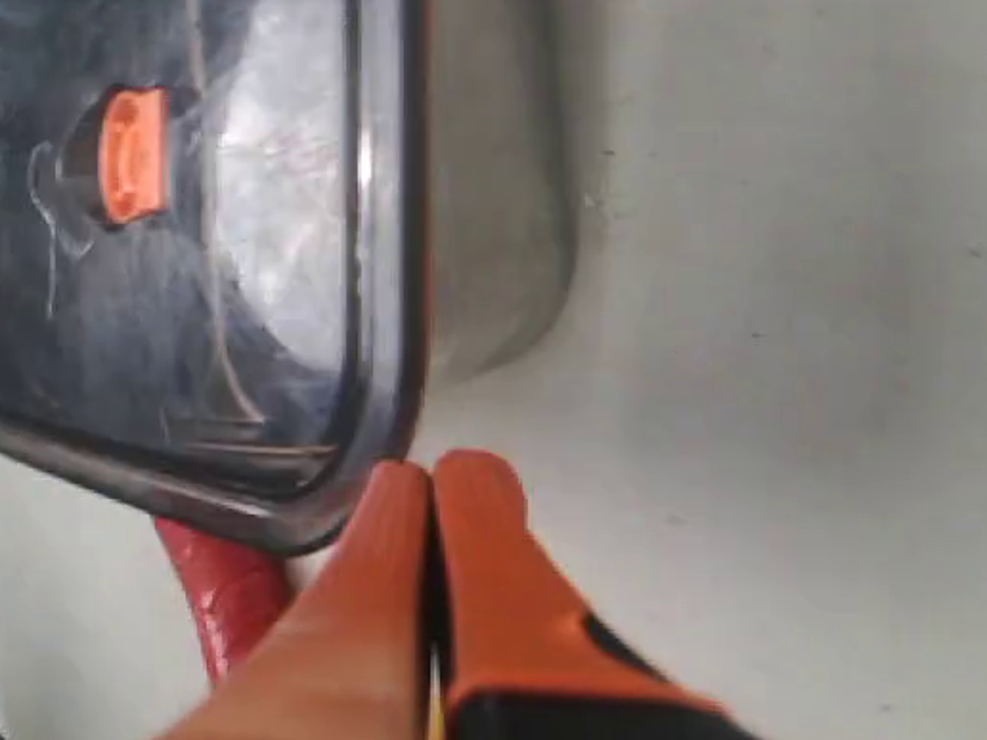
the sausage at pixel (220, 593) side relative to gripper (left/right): left
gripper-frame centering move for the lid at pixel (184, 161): 0.048 m left; 0.030 m up
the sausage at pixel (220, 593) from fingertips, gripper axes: 0.063 m left; 0.119 m down; 0.138 m forward
